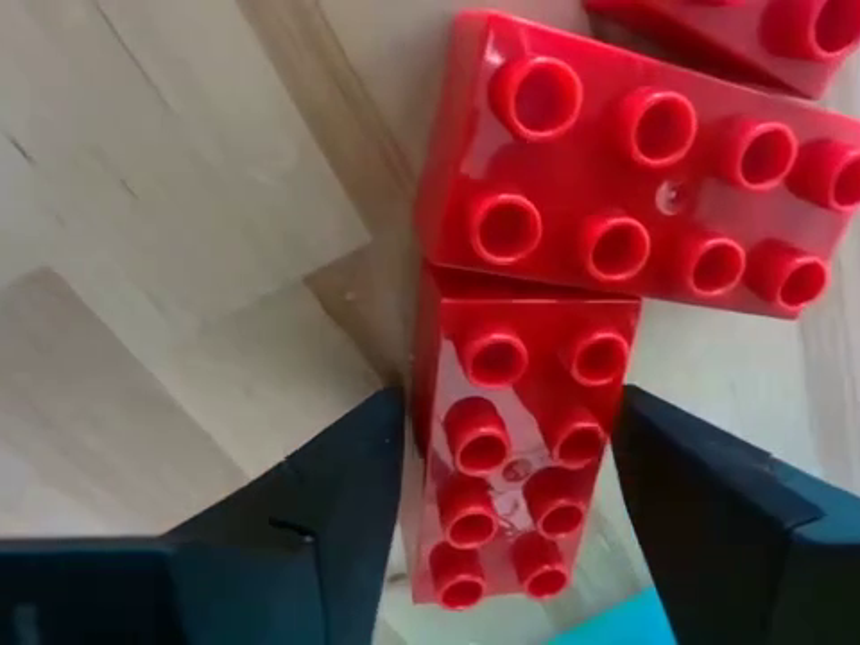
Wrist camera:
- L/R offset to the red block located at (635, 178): right 1.2 cm
